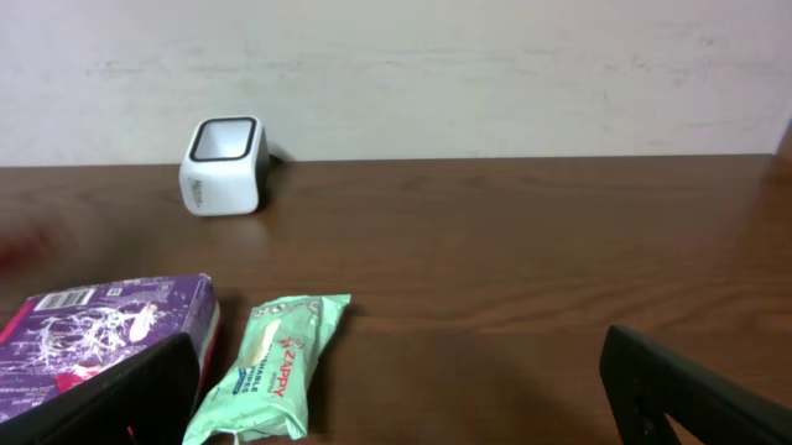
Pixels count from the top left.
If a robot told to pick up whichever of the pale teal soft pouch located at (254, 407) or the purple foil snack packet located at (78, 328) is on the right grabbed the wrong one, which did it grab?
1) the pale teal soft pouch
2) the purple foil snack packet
2
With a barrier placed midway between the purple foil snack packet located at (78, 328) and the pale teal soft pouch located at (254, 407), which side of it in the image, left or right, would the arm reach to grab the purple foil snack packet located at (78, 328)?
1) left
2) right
1
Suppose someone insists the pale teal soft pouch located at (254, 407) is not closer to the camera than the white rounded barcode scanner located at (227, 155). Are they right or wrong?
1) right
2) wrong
2
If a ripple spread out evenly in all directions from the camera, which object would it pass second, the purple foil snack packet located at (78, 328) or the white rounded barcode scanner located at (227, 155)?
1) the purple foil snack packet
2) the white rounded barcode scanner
2
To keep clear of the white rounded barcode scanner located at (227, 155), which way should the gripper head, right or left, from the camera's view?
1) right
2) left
1
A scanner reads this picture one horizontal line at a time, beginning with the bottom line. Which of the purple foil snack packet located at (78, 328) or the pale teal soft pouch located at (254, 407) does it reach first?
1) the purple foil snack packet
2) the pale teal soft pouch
2
